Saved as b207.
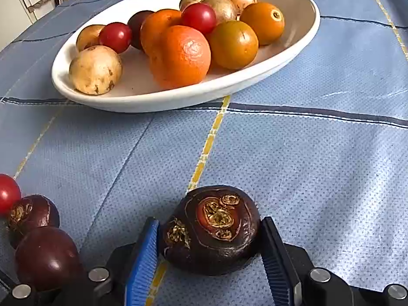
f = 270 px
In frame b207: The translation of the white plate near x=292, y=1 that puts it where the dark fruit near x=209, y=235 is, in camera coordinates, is 8.2 cm to the left, 18.8 cm down and 12.1 cm back.
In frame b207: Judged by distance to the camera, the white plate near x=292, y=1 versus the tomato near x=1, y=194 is farther.
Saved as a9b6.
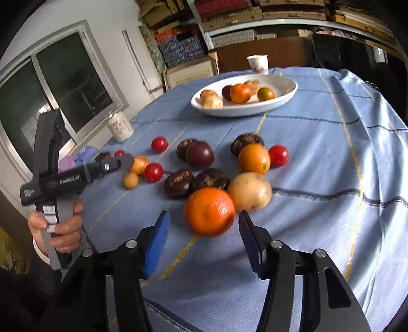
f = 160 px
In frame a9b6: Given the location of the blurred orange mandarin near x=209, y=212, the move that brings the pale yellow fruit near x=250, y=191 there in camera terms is 3.7 cm to the left, 1.4 cm down and 1.5 cm back.
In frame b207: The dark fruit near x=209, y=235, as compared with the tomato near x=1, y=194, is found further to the right in the image.
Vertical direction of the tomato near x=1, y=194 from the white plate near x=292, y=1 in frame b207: down
